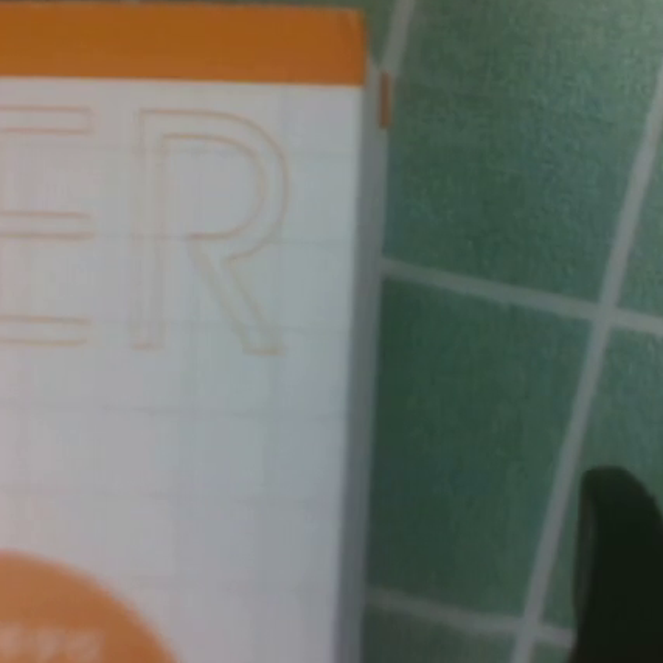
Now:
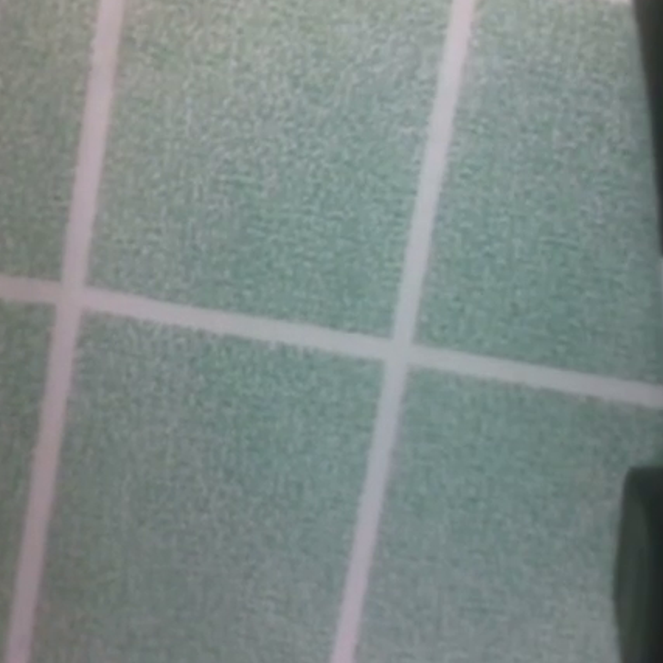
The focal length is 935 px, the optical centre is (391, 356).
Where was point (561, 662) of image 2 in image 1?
out of view
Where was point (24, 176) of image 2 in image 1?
[579, 219]
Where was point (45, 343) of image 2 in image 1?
[582, 352]
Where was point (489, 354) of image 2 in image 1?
out of view
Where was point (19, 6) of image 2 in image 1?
[590, 87]
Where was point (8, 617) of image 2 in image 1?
[532, 571]
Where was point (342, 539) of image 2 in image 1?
out of view
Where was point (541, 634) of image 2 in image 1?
out of view
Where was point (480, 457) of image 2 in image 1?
out of view
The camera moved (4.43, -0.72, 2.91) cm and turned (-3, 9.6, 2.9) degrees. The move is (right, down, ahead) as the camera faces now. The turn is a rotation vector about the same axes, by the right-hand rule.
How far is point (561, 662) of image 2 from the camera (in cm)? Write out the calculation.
In image 1: out of view, so can't triangulate
Depth by eye ≈ 12.3 cm
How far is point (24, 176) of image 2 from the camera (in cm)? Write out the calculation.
In image 1: (579, 219)
Lens distortion: small
With the camera's turn undone = (579, 219) rotated by (3, -9.6, -2.9) degrees = (413, 166)
Parallax in x = 413 - 24 = 389 px
Pixels from centre = 413 - 391 = 22 px
Depth = (focal length · move right - pixels from centre · move ahead) / parallax = (935 · 4.43 - 22 · 2.91) / 389 = (4142.05 - 64.02) / 389 = 4078.03 / 389 = 10.5 cm
